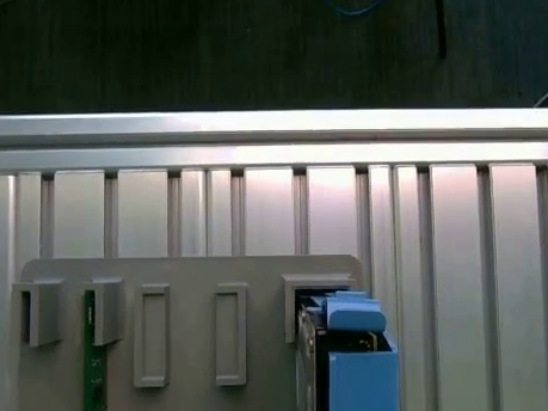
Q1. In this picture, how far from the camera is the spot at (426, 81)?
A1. 113.5 centimeters

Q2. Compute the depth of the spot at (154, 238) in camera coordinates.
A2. 29.9 centimeters

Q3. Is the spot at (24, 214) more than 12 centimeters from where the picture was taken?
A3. Yep

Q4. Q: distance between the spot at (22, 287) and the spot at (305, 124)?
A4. 18.9 centimeters

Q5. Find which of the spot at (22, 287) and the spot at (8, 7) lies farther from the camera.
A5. The spot at (8, 7)

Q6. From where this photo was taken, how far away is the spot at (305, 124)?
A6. 30.5 centimeters

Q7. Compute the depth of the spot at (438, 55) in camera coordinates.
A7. 114.6 centimeters

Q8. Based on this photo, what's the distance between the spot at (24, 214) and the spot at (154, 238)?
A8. 8.2 centimeters

